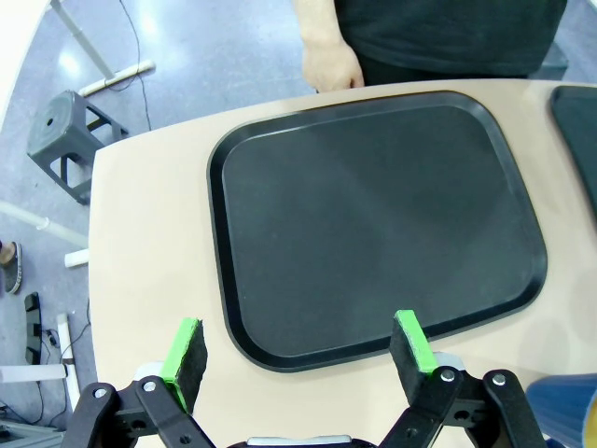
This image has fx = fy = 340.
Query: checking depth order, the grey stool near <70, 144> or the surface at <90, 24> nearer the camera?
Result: It's the grey stool near <70, 144>.
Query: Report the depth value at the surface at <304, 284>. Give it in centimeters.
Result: Somewhere near 32.4 cm.
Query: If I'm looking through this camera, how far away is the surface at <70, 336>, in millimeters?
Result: That's 1194 mm.
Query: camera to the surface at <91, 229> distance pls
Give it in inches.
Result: Roughly 14.3 in from the viewpoint.
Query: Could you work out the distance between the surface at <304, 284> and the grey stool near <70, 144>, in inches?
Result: That's roughly 47.5 in.
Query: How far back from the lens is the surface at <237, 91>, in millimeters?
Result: Estimated at 1434 mm.
